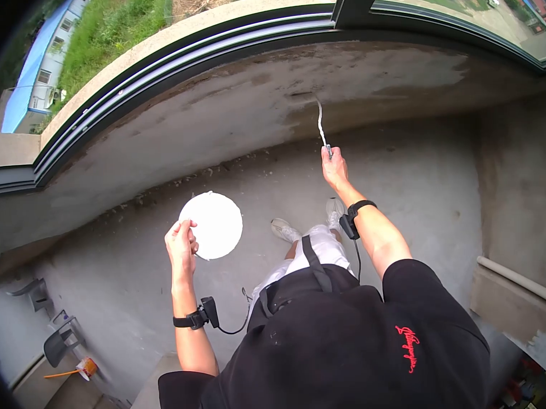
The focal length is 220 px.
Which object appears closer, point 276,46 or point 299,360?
point 299,360

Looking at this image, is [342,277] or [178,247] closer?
[178,247]

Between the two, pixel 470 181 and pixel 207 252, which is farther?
pixel 470 181

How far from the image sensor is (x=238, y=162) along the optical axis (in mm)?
1398

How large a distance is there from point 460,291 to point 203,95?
2.447m

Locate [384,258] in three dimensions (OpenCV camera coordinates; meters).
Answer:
(0.207, 0.100, 0.366)

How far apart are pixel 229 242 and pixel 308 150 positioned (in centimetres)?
94.6

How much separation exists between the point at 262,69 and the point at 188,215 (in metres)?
0.408

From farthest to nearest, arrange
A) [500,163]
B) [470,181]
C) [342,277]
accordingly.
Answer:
[470,181], [500,163], [342,277]

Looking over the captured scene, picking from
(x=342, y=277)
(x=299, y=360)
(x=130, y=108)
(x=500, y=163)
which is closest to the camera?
(x=299, y=360)

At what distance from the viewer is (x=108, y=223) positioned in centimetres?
148.5

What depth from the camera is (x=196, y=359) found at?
0.342 metres

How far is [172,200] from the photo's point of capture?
1531mm

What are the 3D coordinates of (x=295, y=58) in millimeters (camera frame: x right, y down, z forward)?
(38, -316, 395)

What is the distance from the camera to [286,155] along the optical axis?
136.3 cm

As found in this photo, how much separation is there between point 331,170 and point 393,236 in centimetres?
27.4

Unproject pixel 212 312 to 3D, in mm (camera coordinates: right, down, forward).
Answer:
(-141, 236, 437)

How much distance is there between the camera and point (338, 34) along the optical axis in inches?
12.38

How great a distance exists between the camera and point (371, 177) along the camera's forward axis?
53.50 inches

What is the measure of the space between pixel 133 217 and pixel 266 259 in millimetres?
1120

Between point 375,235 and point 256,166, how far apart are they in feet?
3.538

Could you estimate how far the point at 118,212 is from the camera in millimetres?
1512

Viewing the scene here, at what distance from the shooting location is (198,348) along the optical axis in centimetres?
35.8
